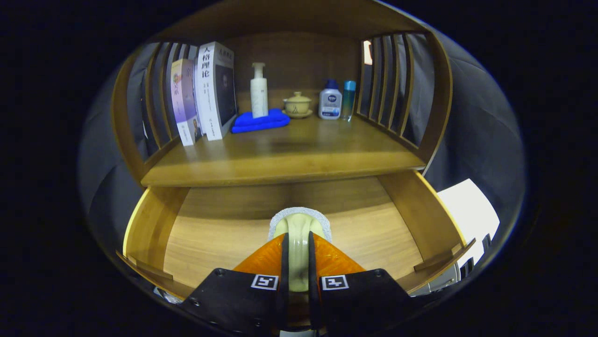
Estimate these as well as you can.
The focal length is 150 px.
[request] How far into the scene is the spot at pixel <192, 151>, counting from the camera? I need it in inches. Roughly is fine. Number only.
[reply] 10
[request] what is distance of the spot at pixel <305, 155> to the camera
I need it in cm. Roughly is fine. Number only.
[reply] 23
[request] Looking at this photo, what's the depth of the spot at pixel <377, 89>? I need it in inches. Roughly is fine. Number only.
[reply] 13
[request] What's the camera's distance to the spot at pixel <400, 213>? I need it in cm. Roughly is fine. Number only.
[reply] 26
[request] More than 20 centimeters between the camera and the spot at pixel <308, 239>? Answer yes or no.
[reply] no
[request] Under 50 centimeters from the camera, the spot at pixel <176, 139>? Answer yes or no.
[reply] yes
